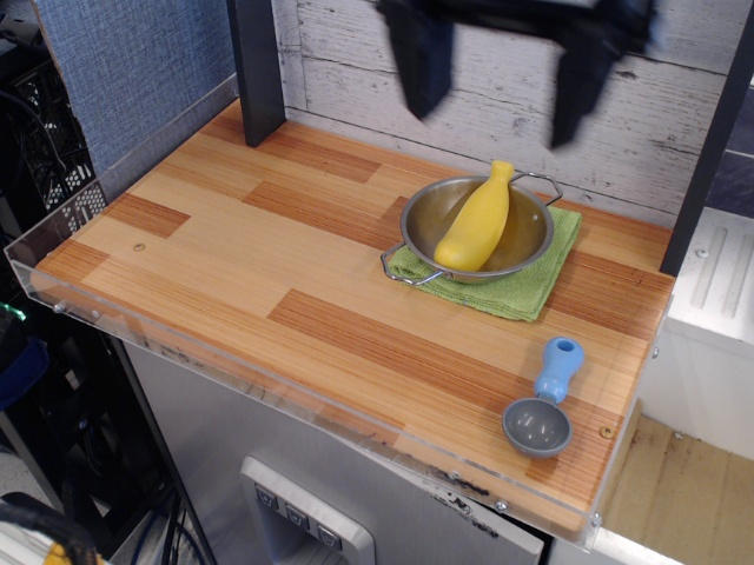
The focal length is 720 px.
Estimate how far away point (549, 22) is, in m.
0.24
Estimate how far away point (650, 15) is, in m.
0.23
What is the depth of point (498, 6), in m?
0.24
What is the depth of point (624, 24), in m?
0.23
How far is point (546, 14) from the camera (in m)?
0.24
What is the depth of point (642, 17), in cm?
22.4
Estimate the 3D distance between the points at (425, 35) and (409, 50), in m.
0.008
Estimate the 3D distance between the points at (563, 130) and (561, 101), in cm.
1.2
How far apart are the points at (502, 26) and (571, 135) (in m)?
0.04
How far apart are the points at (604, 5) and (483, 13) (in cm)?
4.2
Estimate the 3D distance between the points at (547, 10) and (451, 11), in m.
0.04
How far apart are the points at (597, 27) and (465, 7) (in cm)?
4.9
